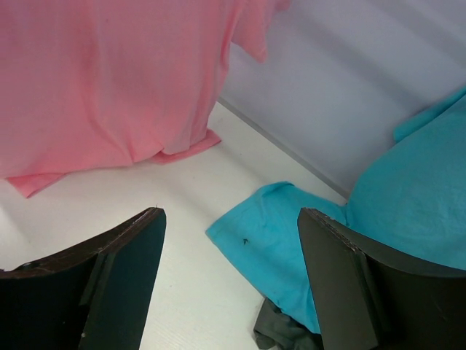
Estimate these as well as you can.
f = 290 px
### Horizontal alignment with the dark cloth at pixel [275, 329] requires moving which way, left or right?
right

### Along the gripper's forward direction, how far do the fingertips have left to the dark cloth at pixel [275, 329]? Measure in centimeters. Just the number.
3.0

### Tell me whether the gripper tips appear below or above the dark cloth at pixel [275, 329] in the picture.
above

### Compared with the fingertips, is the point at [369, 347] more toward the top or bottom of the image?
bottom

